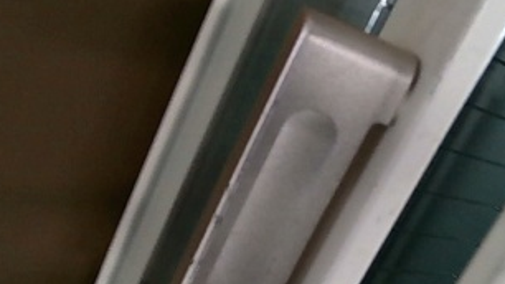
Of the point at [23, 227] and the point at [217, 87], the point at [23, 227] is lower.
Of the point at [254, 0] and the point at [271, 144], the point at [254, 0] is lower.
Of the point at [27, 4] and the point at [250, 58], the point at [250, 58] is higher.
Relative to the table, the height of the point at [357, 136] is 0.183 metres.
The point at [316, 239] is 0.186 metres above the table.
